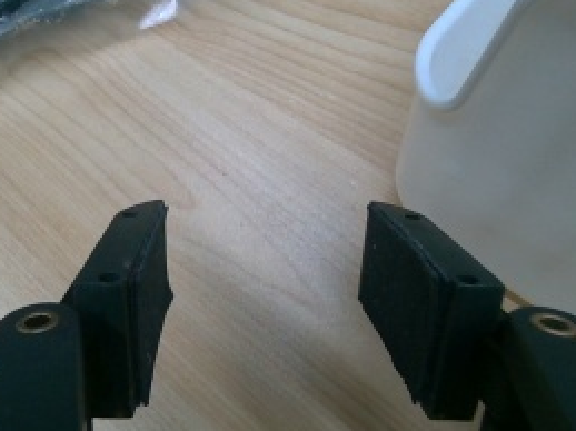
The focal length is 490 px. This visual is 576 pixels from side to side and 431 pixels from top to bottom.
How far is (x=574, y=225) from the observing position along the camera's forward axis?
0.103 meters

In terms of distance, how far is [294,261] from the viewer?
141 millimetres

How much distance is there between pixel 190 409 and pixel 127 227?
0.058 metres

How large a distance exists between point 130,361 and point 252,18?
15.5 cm

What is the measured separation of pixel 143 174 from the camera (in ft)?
0.500

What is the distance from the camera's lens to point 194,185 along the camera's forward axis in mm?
152

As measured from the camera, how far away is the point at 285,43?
0.601 ft

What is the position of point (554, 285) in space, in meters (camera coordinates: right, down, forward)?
(0.061, 0.016, 0.120)

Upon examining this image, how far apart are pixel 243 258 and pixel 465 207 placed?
6.0 cm

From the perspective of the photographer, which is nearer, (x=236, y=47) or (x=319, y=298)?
(x=319, y=298)

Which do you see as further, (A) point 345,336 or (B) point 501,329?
(A) point 345,336

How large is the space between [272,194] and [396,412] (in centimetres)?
7.0

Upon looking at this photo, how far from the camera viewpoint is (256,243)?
0.143 m

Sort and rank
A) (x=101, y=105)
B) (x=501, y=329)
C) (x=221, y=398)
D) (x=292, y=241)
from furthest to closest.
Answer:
(x=101, y=105) → (x=292, y=241) → (x=221, y=398) → (x=501, y=329)

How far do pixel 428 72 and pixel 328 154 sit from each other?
57 millimetres

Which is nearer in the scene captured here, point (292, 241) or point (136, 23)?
point (292, 241)

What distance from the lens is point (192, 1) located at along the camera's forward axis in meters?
0.193

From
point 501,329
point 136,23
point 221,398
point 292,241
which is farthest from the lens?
point 136,23

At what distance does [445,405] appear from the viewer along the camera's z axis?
0.080 metres

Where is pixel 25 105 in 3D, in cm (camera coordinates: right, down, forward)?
(-9.5, -4.0, 16.4)

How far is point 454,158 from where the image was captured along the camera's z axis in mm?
110

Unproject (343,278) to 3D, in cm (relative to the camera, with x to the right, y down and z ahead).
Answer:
(1.5, 1.8, 14.0)
